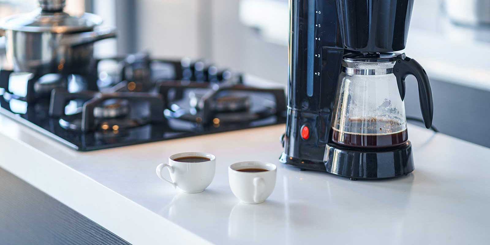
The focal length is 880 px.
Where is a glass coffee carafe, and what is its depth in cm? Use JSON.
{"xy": [369, 104], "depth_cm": 135.1}
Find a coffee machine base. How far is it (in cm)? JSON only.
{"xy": [359, 163], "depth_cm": 134.7}
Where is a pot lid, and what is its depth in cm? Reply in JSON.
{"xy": [370, 57], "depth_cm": 133.8}
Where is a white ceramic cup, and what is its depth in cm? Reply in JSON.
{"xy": [189, 172], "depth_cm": 126.3}
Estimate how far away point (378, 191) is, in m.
1.308
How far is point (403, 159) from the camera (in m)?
1.358
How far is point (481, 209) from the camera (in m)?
1.245
